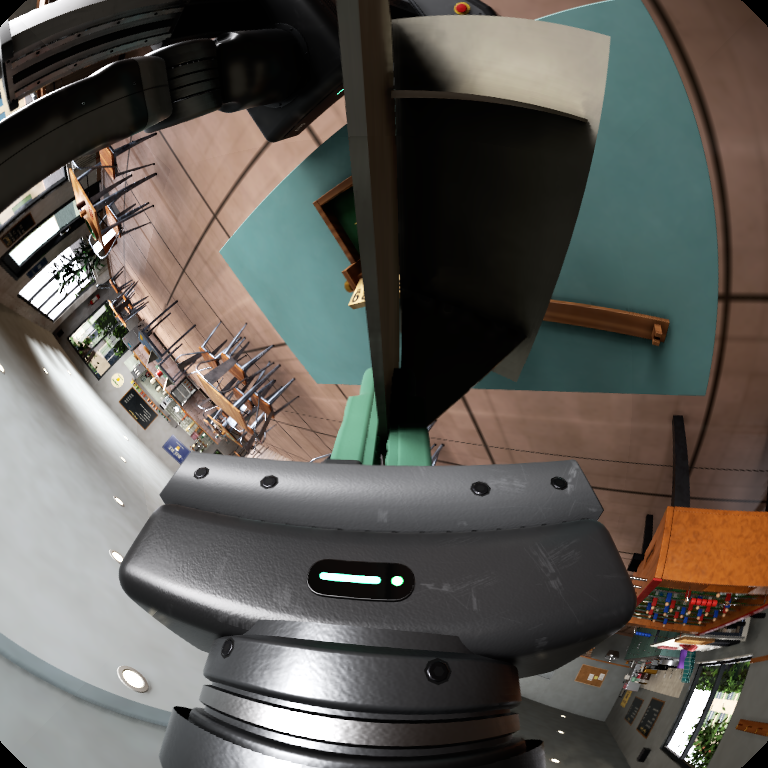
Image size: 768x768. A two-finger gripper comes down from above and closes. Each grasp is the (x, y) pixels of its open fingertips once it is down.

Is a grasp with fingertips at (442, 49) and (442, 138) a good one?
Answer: Yes

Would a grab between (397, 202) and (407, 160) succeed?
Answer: No

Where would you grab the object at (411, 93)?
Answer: [[443, 121], [456, 70]]

